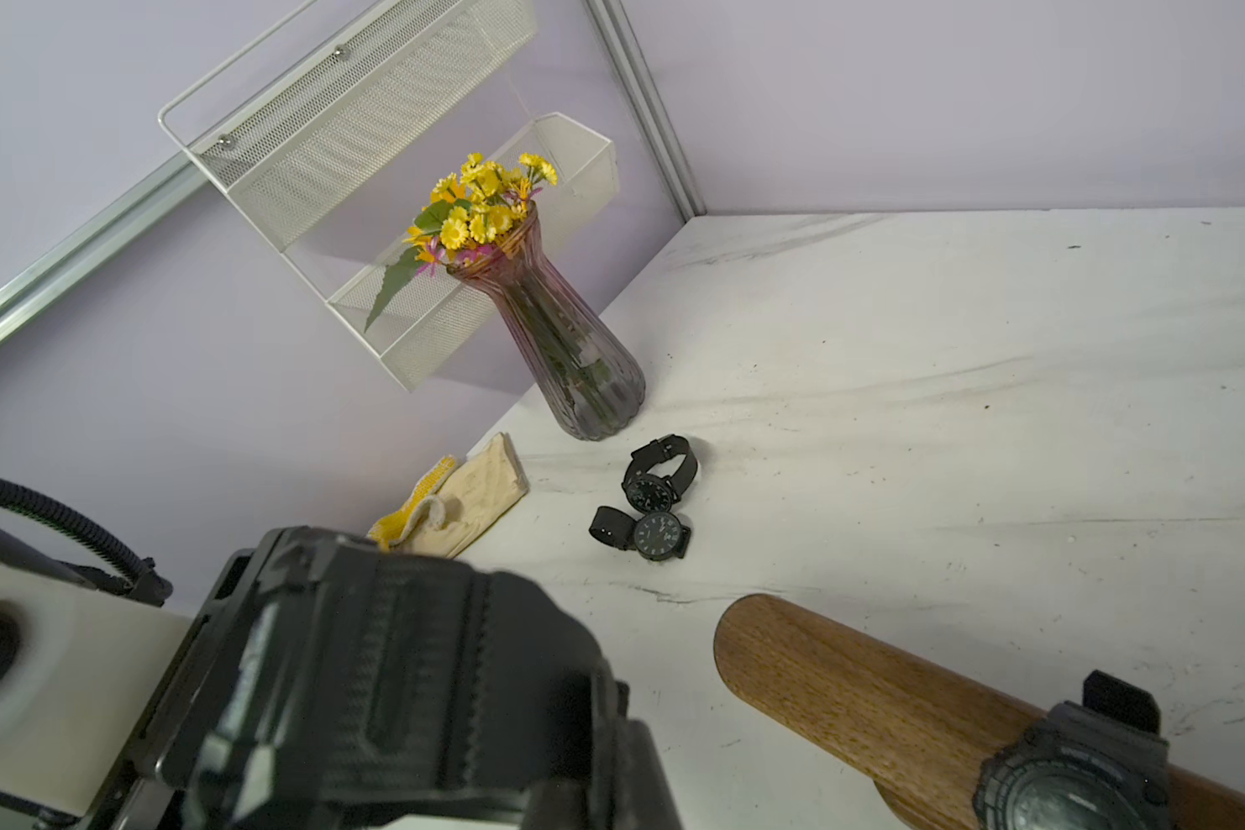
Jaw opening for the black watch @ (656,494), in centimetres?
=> 6.5
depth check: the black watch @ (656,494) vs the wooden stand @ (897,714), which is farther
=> black watch
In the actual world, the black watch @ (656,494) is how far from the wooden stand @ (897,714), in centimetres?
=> 26.1
